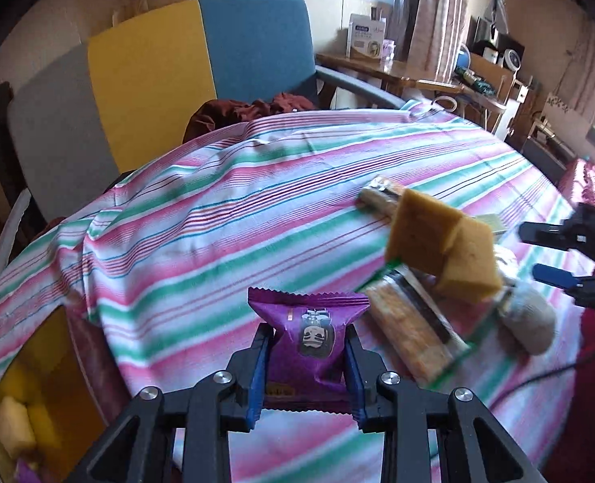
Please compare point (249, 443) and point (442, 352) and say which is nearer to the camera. Point (249, 443) is nearer the lens.
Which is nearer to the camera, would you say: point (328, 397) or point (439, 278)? Point (328, 397) is in front.
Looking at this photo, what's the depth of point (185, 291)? Somewhere near 20.2 cm.
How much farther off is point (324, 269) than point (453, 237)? Close to 4.2 cm.
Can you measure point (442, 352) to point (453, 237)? About 9.6 cm apart.
